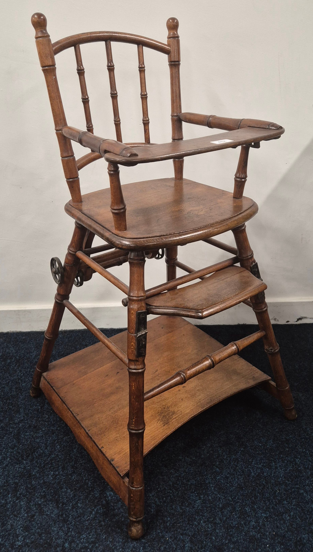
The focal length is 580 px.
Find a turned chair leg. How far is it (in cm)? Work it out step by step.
Pixel: (136, 392)
Opposite edges: (136, 251), (136, 538)
Apparent size = 538 - 251 = 287 px
True size ≈ 46.3 cm
Distance from the camera = focal length * true size / apparent size = 580 * 46.3 / 287 = 93.6 cm
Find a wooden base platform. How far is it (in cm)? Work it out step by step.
Pixel: (106, 392)
Opposite edges: (63, 419), (237, 356)
Apparent size = sqrt((237 - 63)^2 + (419 - 356)^2) = 185 px
True size ≈ 37.8 cm
Distance from the camera = focal length * true size / apparent size = 580 * 37.8 / 185 = 118.5 cm
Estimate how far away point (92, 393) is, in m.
1.183
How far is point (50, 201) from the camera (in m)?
1.374
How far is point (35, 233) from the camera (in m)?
1.412
